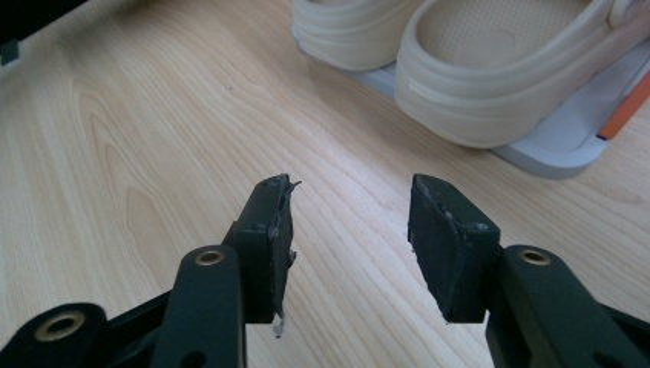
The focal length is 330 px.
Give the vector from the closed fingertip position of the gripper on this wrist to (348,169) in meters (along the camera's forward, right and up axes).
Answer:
(0.106, 0.007, 0.018)

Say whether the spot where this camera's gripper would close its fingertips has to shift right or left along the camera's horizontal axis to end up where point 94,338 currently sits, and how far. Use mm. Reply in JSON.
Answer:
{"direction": "left", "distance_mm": 47}

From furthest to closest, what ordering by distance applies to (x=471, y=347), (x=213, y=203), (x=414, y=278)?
1. (x=213, y=203)
2. (x=414, y=278)
3. (x=471, y=347)

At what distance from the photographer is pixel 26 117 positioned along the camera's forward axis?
0.33 m

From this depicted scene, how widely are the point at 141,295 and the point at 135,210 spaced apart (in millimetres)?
64

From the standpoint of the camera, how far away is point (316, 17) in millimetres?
211

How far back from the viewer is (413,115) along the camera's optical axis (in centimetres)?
19.2

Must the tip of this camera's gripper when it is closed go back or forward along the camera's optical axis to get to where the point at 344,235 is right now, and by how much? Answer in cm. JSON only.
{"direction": "forward", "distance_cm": 8.5}

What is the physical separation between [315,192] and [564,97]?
15.3 cm

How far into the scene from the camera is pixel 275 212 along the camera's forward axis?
0.08 metres

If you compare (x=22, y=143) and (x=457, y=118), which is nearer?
(x=457, y=118)

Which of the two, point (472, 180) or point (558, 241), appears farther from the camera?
point (472, 180)

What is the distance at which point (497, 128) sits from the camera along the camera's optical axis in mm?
171

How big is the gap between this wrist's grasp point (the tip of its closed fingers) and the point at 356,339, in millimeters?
91

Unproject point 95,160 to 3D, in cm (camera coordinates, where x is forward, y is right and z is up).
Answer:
(27.5, -19.0, 2.0)

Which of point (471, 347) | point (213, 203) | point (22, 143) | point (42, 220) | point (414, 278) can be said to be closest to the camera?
point (471, 347)

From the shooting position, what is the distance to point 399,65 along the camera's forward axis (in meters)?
0.19

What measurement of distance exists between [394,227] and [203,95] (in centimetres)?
19.9

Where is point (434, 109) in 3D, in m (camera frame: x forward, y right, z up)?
(0.173, 0.058, 0.039)

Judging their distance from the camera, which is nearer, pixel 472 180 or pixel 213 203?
pixel 472 180

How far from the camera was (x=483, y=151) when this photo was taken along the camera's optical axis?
0.670 feet

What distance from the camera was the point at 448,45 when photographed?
0.19 metres

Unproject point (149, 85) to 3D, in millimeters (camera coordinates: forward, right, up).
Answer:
(308, -162, 93)

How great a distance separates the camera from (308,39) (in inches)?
8.98

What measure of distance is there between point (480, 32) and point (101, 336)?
221 mm

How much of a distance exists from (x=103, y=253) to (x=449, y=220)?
0.785 feet
